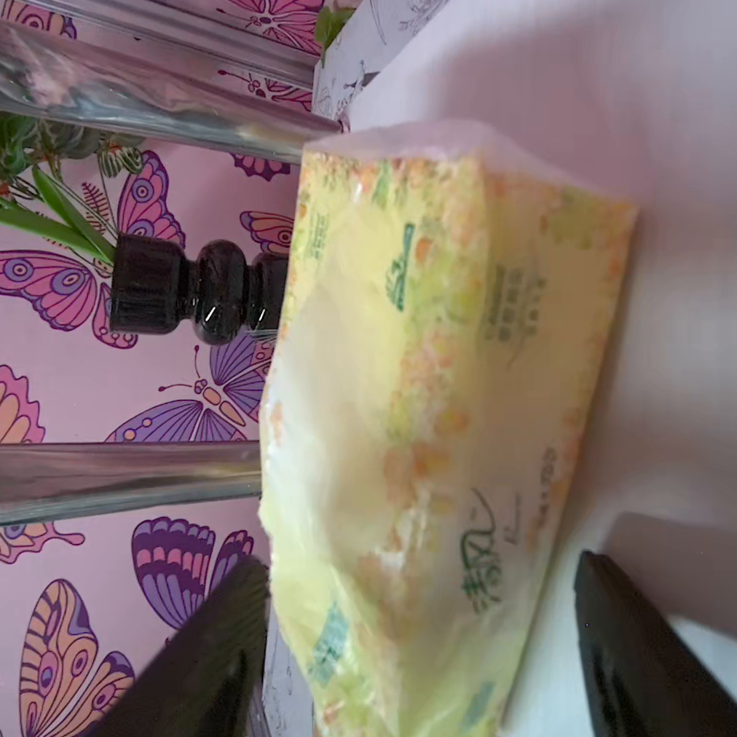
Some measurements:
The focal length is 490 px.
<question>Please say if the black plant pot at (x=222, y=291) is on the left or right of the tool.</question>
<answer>left</answer>
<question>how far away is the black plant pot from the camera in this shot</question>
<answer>0.491 m</answer>
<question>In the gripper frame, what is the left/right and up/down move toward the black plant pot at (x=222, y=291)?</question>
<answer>left 0.203 m and down 0.119 m</answer>
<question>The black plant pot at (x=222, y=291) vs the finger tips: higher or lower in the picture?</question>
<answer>higher</answer>
